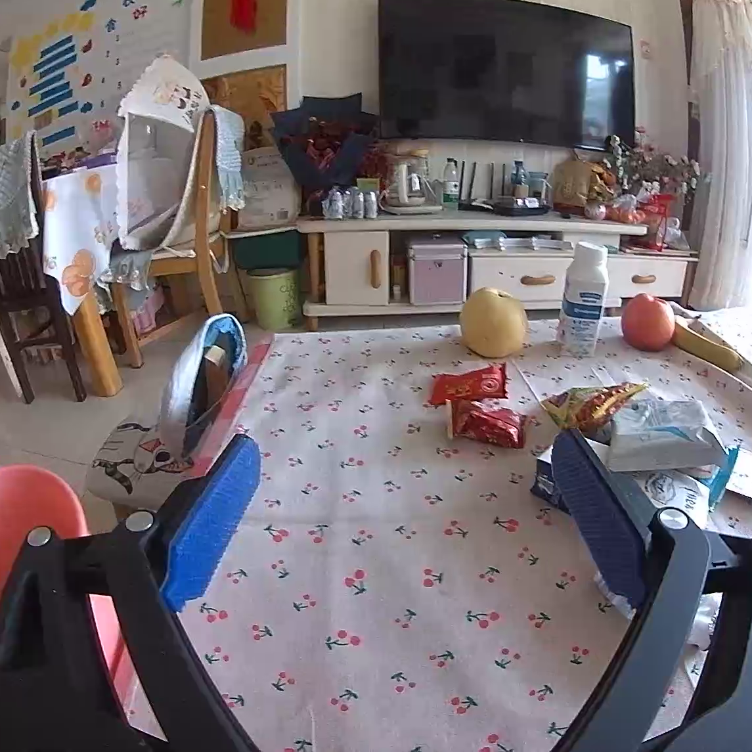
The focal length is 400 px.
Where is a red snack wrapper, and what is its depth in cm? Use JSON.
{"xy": [485, 383], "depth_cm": 37.5}
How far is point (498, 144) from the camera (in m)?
1.63
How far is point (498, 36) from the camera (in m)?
1.38
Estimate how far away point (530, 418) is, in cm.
35.7
